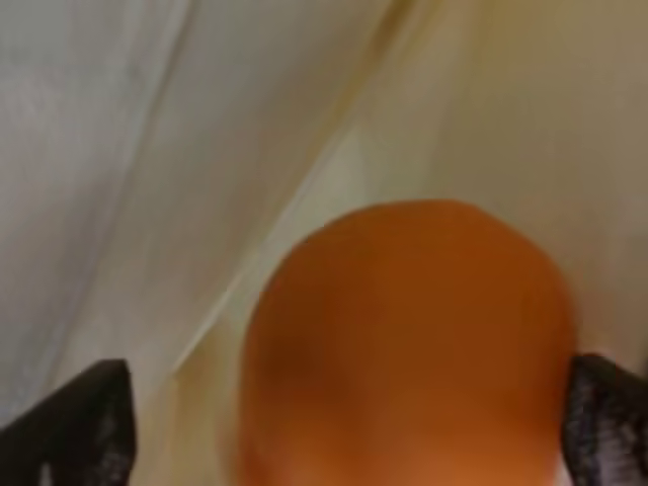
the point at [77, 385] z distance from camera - 0.104 metres
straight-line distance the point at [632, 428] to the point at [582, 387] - 0.016 metres
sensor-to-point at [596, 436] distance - 0.109 metres
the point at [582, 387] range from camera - 0.114 metres
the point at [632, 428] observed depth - 0.098 metres
